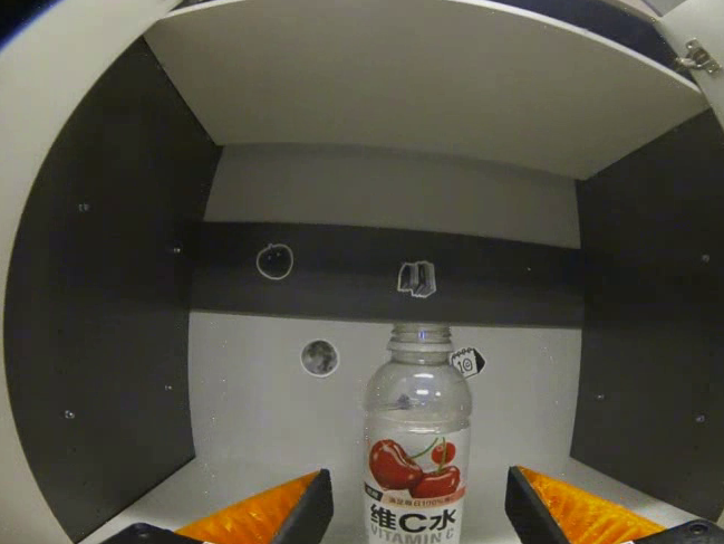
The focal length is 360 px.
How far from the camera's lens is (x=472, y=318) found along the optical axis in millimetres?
362

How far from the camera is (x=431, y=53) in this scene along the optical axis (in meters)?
0.238

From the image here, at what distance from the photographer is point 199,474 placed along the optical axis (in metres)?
0.307

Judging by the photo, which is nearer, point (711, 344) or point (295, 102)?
point (711, 344)

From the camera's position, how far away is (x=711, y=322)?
0.177 m

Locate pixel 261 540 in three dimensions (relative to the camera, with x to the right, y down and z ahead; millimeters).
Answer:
(-38, 94, 81)

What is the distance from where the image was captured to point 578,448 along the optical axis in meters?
0.322

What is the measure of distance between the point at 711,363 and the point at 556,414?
218 millimetres

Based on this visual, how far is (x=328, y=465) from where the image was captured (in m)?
0.339

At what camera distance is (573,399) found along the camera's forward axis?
1.145 ft

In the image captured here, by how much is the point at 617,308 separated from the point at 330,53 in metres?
0.398

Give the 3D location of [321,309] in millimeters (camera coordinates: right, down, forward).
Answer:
(-42, 43, 362)

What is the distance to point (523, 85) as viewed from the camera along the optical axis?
0.254 metres

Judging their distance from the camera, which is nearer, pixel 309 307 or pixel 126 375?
pixel 126 375

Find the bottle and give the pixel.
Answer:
[415,457]

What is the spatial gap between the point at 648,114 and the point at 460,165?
0.225 m

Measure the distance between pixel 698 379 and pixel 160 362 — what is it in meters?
0.478

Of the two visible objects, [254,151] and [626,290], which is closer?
[626,290]
